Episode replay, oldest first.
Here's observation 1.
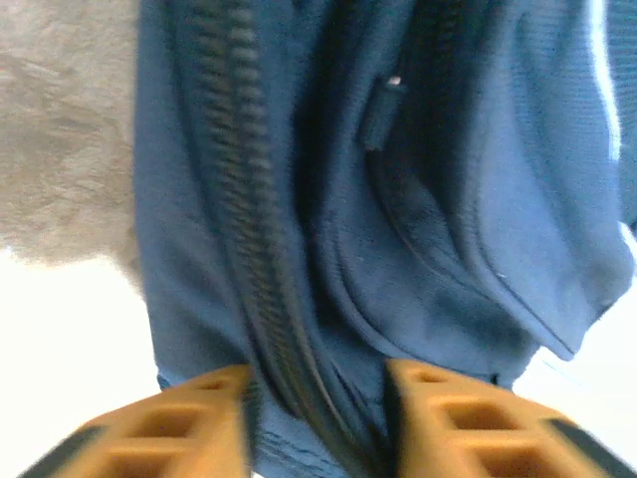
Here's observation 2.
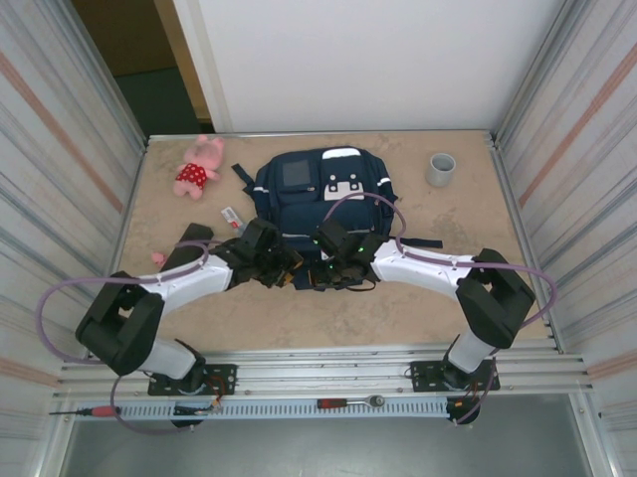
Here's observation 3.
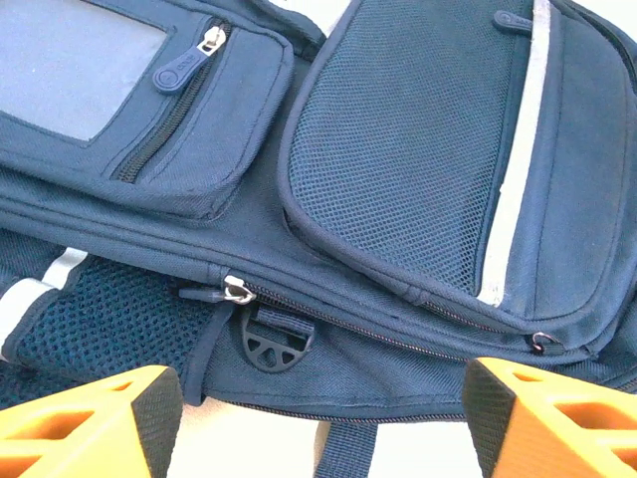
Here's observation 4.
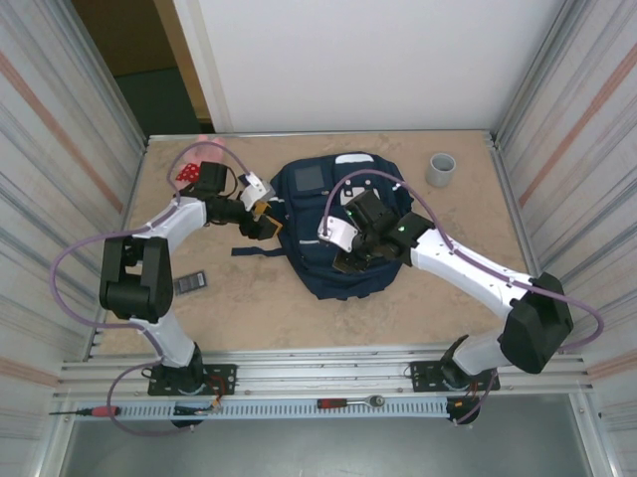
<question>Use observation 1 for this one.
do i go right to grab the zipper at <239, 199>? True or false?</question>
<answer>False.</answer>
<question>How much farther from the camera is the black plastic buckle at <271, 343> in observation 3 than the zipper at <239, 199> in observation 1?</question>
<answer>8.5 cm.</answer>
